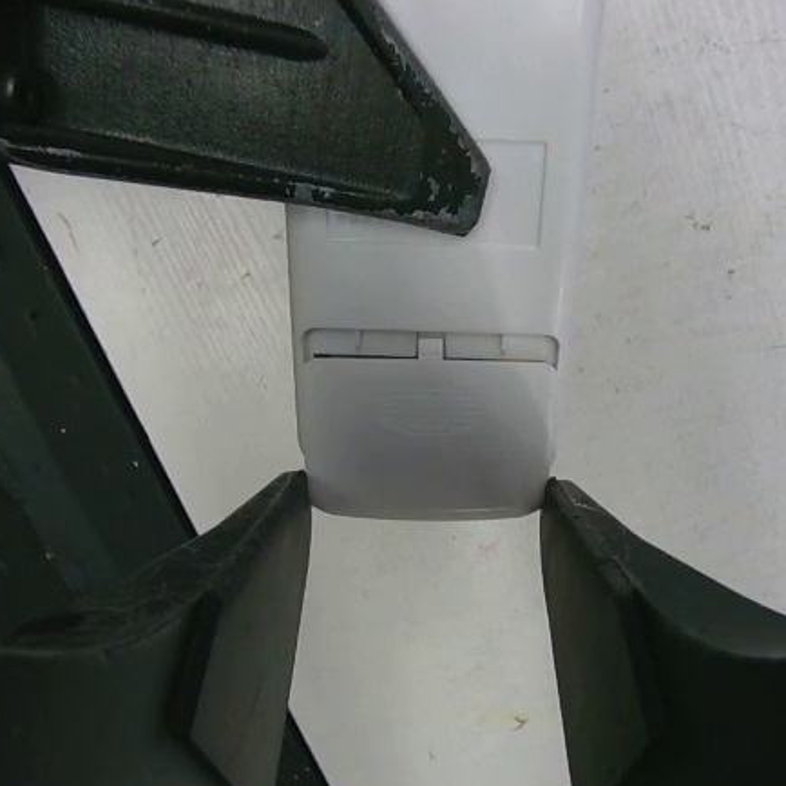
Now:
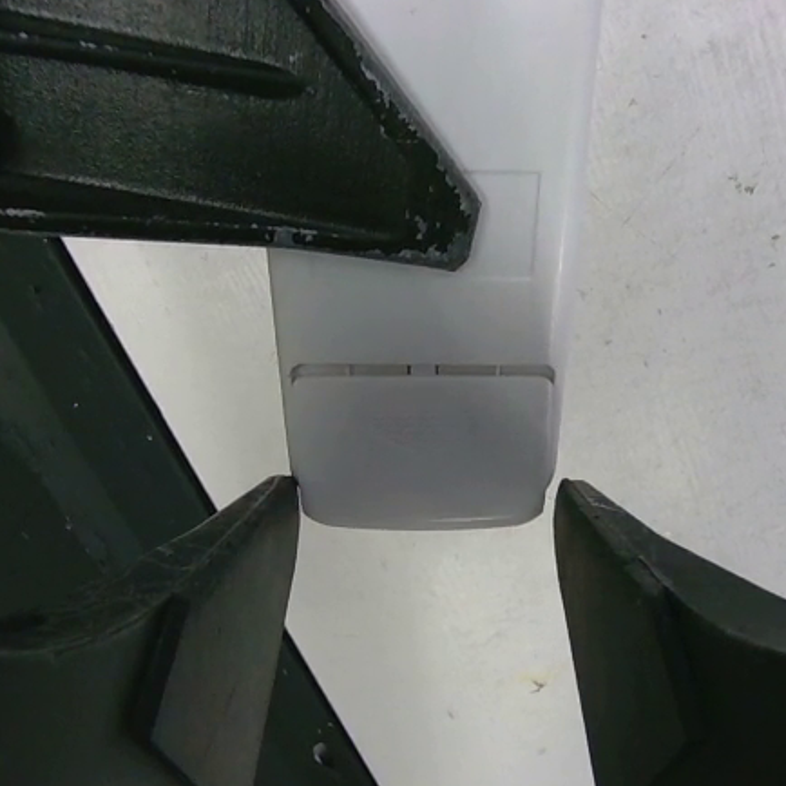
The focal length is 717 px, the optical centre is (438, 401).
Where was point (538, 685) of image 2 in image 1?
[520, 722]
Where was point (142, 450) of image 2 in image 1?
[127, 476]
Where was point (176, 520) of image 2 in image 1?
[158, 546]
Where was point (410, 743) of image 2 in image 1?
out of view
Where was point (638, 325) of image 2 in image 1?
[608, 353]
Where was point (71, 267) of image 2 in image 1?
[69, 294]
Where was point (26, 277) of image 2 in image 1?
[23, 304]
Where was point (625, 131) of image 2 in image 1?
[592, 173]
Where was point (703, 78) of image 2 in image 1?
[660, 128]
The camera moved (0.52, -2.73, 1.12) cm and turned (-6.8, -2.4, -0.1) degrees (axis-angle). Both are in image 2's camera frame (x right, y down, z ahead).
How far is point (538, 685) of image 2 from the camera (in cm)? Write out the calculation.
Same point in image 1: (520, 722)
Lens distortion: small
With the camera's turn undone = (520, 722) rotated by (6.8, 2.4, 0.1) degrees = (546, 626)
Disparity in y = 626 − 685 = -59 px
Pixels from centre = 626 − 401 = 225 px
Depth = (focal length × move down − pixels from centre × move ahead) / disparity = (717 × (-2.73) − 225 × 1.12) / (-59) = (-1957.41 − 252) / (-59) = -2209.41 / (-59) = 37.4 cm
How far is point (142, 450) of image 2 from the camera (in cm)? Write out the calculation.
Same point in image 1: (127, 476)
Lens distortion: small
With the camera's turn undone = (127, 476) rotated by (6.8, 2.4, 0.1) degrees = (164, 390)
Disparity in y = 390 − 450 = -60 px
Pixels from centre = 390 − 401 = -11 px
Depth = (focal length × move down − pixels from centre × move ahead) / disparity = (717 × (-2.73) − (-11) × 1.12) / (-60) = (-1957.41 − (-12.32)) / (-60) = -1945.09 / (-60) = 32.4 cm
